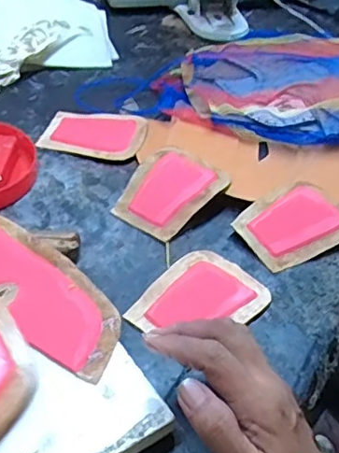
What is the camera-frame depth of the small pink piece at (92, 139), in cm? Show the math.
Edge pixels: (44, 131), (143, 140)
True size parallel to the image plane ~ 10.5 cm
Size in pixels = sqrt((143 - 44)**2 + (140 - 131)**2) = 99 px
Focal length ~ 570 px
Depth = focal length * true size / size in pixels = 570 * 10.5 / 99 = 60.5 cm
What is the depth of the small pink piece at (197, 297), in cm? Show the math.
Edge pixels: (125, 312), (271, 298)
True size parallel to the image plane ~ 11.5 cm
Size in pixels = sqrt((271 - 125)**2 + (312 - 298)**2) = 147 px
Depth = focal length * true size / size in pixels = 570 * 11.5 / 147 = 44.6 cm
